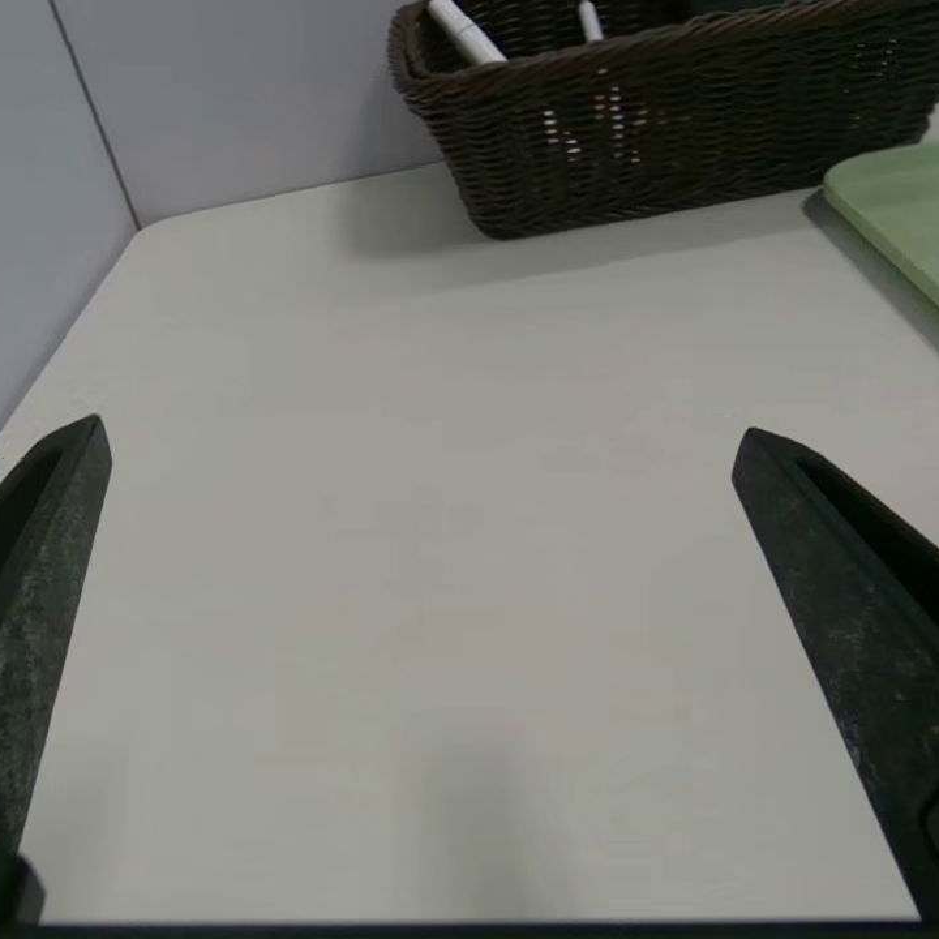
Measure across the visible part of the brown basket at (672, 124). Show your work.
Physical span ≈ 25.2 cm
Edge pixels: (421, 119), (927, 119)
Span in pixels = 927 − 421 = 506 px
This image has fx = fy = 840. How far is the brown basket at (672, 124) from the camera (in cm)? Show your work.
Depth = focal length × physical span ÷ span in pixels = 840 × 25.2 ÷ 506 = 41.8 cm
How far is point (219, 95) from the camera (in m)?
0.593
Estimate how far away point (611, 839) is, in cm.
20.4
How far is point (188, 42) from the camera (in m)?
0.573
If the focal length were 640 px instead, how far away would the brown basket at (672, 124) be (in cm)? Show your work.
Depth = focal length × physical span ÷ span in pixels = 640 × 25.2 ÷ 506 = 31.9 cm
